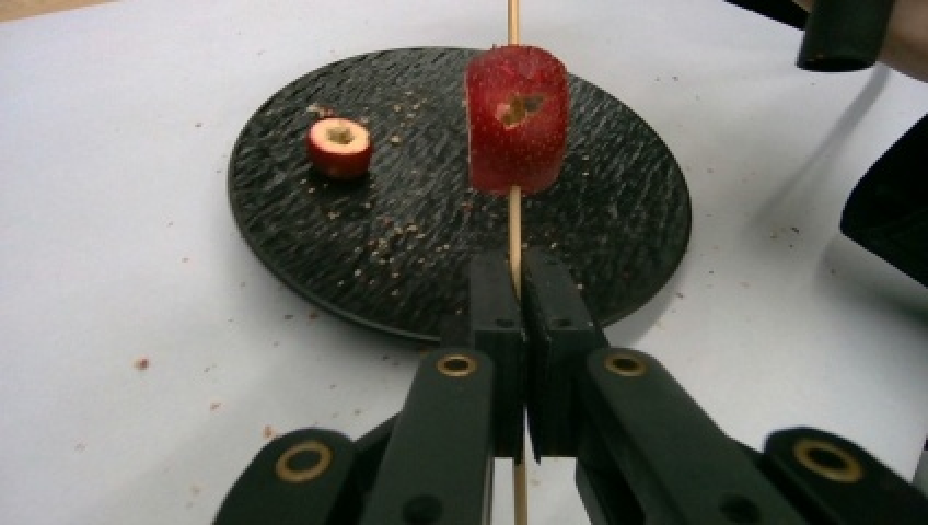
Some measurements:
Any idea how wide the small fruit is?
Best guess: 1.1 inches.
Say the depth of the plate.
Depth: 8.3 inches.
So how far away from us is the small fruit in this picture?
8.2 inches or so.
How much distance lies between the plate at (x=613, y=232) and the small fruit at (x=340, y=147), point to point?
Best guess: 5.0 inches.
